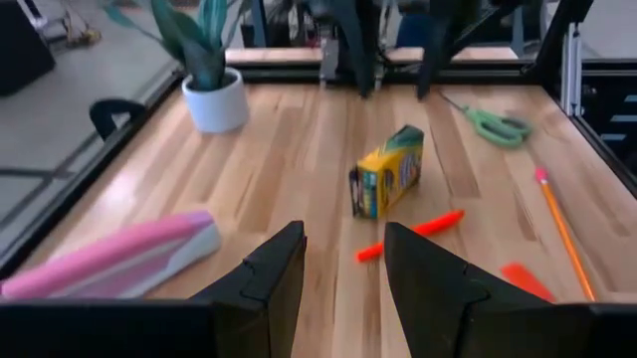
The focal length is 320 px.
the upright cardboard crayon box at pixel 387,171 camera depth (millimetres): 370
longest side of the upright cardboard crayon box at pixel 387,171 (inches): 5.0
